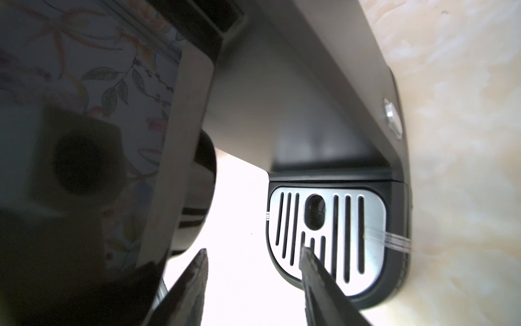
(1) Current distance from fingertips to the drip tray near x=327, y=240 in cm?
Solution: Around 8.0 centimeters, I'd say.
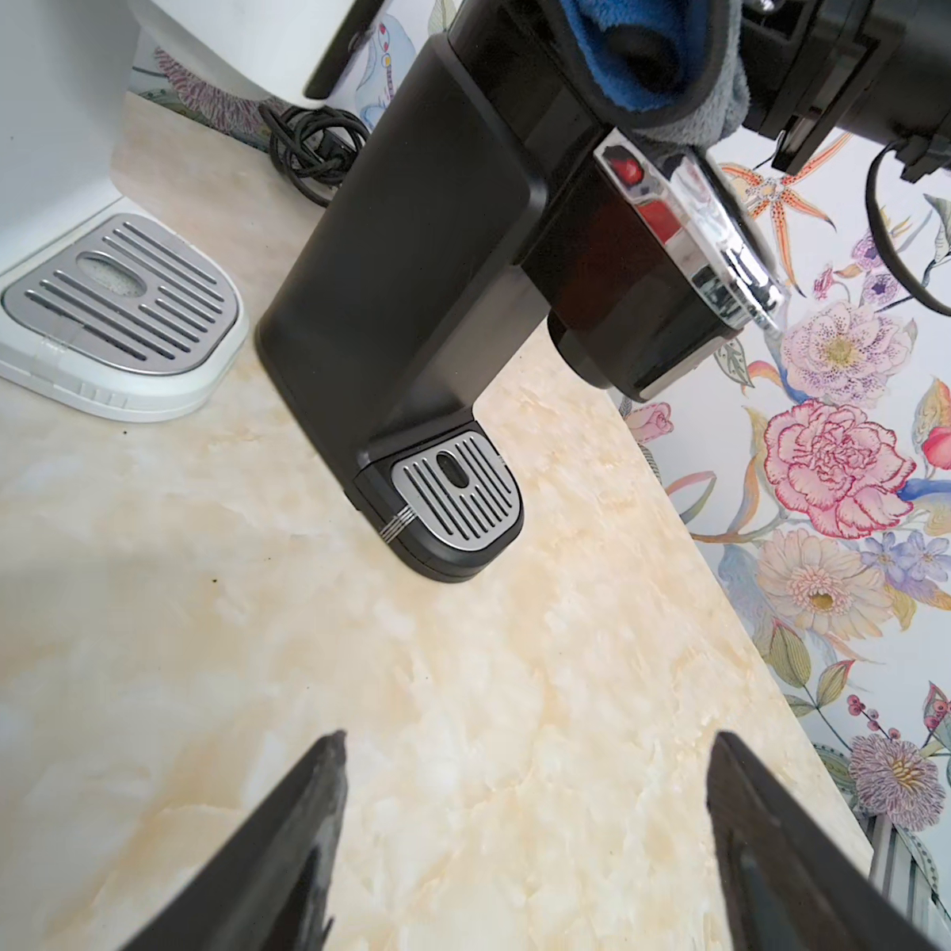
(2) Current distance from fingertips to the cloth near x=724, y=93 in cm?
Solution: Around 22.2 centimeters, I'd say.
